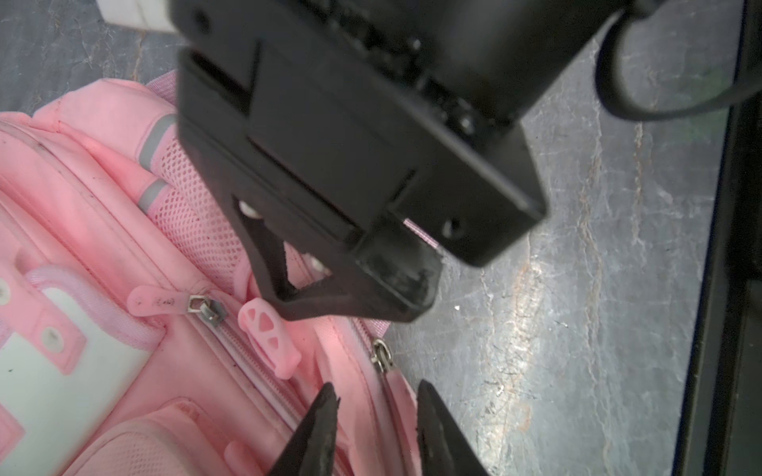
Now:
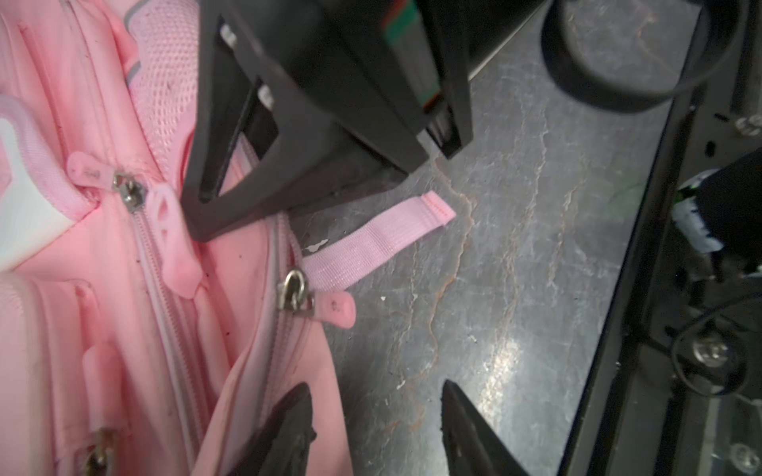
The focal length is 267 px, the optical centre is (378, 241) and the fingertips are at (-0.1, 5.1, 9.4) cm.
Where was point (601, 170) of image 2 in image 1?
[674, 81]
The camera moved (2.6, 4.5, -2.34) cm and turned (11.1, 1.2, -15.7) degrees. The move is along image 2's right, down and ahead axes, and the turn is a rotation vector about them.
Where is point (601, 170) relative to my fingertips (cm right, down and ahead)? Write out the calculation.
Match in image 1: (674, 81)
Lens distortion: small
Without the rotation = (674, 81) rotated by (-11.1, -1.2, 15.7) degrees = (667, 222)
Disparity in x = 667 - 601 = 66 px
Pixels from centre = 667 - 378 = 289 px
Depth = (focal length * move right - pixels from centre * move ahead) / disparity = (267 * 2.6 - 289 * (-2.34)) / 66 = (694.2 - (-676.26)) / 66 = 1370.46 / 66 = 20.8 cm
Right of the camera ≈ 17.5 cm
Down from the camera ≈ -5.2 cm
From the fingertips = (right, down, depth) - fingertips = (17.5, -5.2, 20.8) - (-0.1, 5.1, 9.4) = (17.6, -10.3, 11.4) cm
Would closing now pinch that exact spot? no
